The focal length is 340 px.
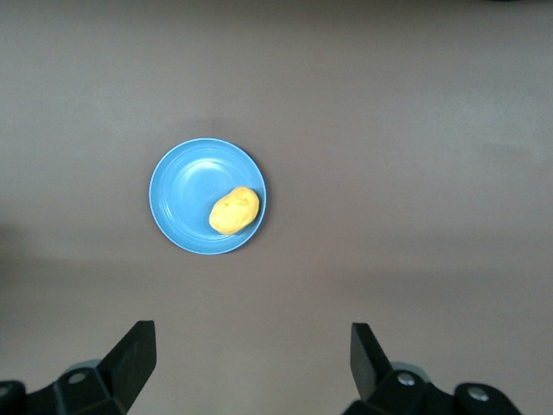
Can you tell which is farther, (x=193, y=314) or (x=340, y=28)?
(x=193, y=314)

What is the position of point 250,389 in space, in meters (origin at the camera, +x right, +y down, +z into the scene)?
(-0.055, 0.348, 0.640)

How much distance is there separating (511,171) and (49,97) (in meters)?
0.811

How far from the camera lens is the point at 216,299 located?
0.616 m

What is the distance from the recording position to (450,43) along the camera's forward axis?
1.803 ft

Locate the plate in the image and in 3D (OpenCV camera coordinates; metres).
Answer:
(186,186), at (-0.161, -0.039, 0.583)

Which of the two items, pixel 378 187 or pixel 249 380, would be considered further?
pixel 249 380

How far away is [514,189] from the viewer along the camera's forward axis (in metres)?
0.580

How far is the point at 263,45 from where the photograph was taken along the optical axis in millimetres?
555

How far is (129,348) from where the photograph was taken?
0.124 m

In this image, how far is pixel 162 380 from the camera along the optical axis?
64.0 centimetres

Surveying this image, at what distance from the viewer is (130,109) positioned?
0.572 metres

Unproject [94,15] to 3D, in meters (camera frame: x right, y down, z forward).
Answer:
(-0.307, -0.323, 0.552)

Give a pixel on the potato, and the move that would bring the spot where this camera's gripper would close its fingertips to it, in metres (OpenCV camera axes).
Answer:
(234, 210), offset (-0.060, -0.057, 0.377)

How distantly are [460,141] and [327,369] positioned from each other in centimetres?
47.9

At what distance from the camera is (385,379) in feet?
0.351

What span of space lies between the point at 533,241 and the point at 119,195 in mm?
743

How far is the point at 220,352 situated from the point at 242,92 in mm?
474

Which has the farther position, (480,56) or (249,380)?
(249,380)
